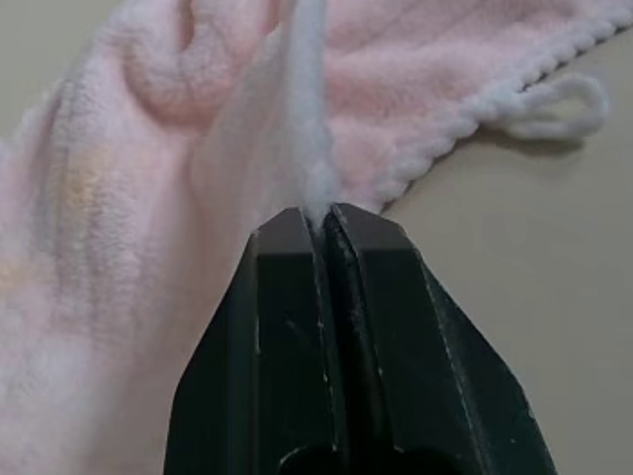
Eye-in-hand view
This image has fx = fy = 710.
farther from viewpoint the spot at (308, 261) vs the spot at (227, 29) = spot at (227, 29)
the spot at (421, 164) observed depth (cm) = 19.2
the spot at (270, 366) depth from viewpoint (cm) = 6.5
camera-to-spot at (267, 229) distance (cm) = 8.5
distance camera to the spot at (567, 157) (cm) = 19.8
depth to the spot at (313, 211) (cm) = 10.4
